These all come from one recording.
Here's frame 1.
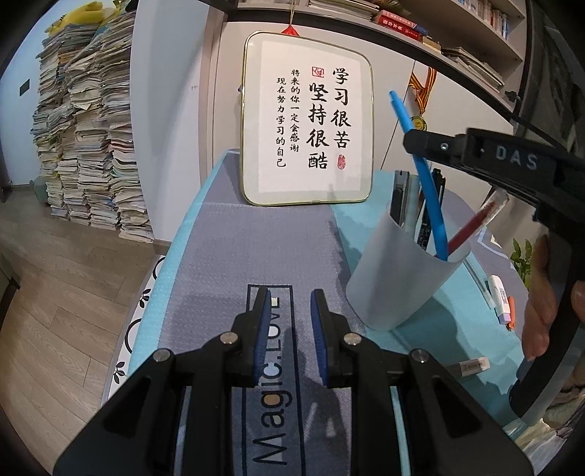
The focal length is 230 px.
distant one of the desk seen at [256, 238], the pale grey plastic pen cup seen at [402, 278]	the desk
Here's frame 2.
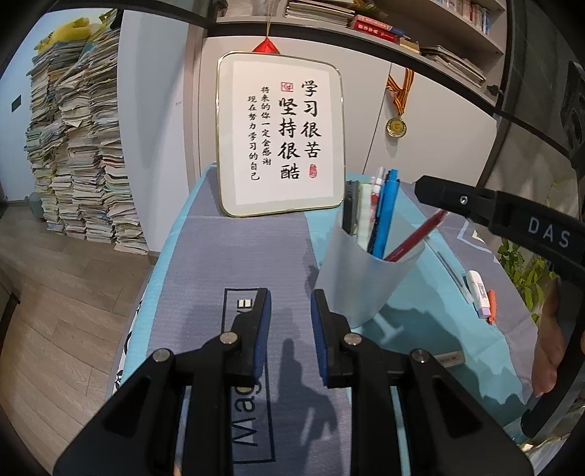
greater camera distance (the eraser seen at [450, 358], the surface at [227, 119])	the surface at [227, 119]
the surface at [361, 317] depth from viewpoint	7 inches
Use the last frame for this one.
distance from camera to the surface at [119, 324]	24 inches
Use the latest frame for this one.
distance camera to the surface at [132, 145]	20 inches
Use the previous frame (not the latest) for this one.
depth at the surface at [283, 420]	4 inches
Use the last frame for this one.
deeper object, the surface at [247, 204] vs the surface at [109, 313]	the surface at [109, 313]
